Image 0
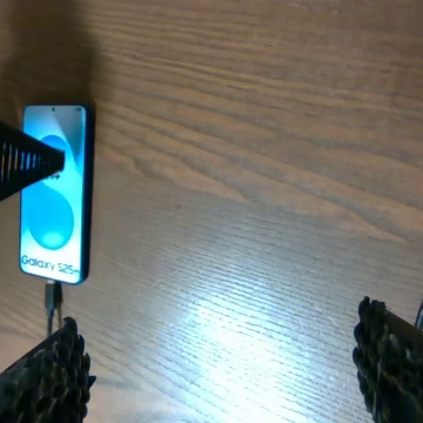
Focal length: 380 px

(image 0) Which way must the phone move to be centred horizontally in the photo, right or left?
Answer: Right.
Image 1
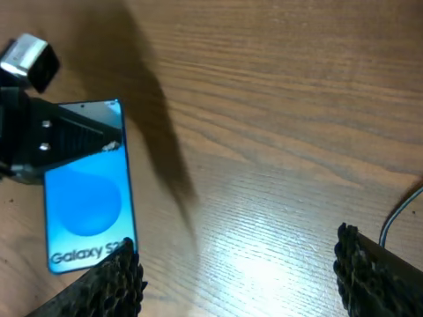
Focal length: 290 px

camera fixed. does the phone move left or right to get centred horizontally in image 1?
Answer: Right.
